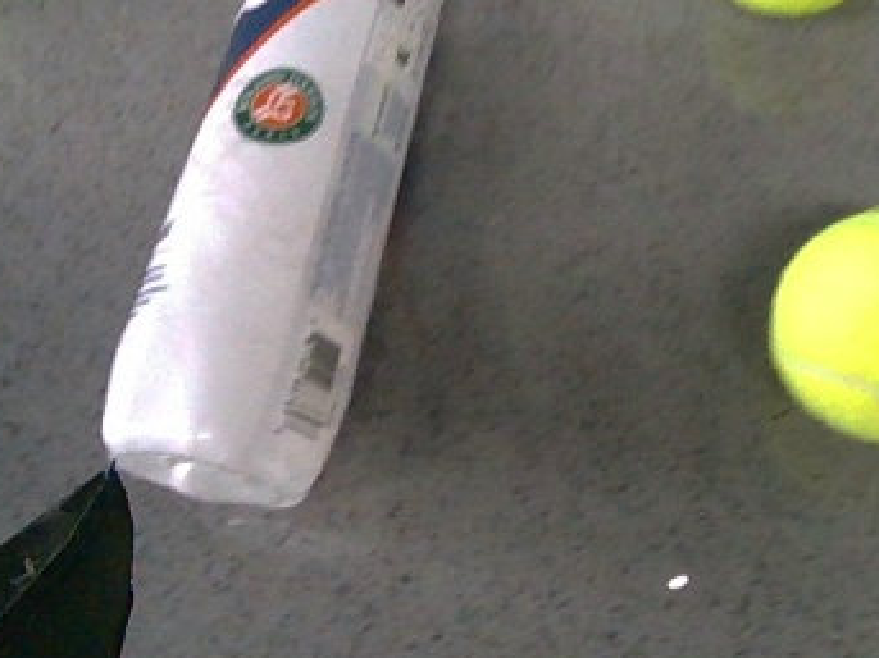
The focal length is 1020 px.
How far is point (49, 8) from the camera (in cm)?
49.7
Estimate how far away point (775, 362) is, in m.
0.308
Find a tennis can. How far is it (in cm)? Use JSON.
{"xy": [290, 211], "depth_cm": 32.0}
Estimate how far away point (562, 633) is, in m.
0.309
